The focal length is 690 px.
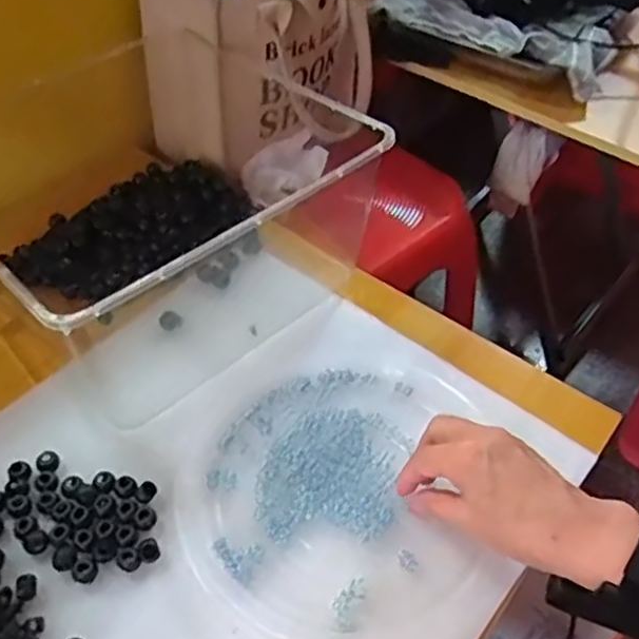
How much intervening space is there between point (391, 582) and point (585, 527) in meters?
0.142

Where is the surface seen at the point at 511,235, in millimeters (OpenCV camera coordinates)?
(383, -167, 1357)

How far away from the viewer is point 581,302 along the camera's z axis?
1.268 metres

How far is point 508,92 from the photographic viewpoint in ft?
2.791

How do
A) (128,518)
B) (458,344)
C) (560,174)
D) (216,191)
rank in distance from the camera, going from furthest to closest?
1. (560,174)
2. (216,191)
3. (458,344)
4. (128,518)

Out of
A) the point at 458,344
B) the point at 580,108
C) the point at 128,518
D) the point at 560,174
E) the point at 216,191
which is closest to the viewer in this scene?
the point at 128,518

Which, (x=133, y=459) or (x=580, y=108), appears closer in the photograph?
(x=133, y=459)

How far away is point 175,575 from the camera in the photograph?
18.68 inches

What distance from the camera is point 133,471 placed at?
0.532 metres

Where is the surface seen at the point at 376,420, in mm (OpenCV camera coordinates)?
(47, 83, 561)

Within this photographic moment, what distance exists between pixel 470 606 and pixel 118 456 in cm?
28.8

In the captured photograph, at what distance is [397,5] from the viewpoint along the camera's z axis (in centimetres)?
91.5

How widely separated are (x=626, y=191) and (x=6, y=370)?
1.080 meters

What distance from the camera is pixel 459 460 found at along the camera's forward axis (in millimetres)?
447

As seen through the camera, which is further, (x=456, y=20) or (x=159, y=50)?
(x=456, y=20)

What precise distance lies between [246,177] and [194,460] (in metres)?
0.390

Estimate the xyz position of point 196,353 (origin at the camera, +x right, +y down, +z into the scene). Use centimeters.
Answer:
(-10.9, 3.1, 61.4)

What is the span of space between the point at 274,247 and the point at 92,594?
1.215 feet

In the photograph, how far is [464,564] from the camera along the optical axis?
0.483 metres

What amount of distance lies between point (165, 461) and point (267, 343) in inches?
5.76

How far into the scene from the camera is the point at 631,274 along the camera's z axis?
121.8 centimetres

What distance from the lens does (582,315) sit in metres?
1.282

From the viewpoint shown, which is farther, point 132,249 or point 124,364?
point 132,249
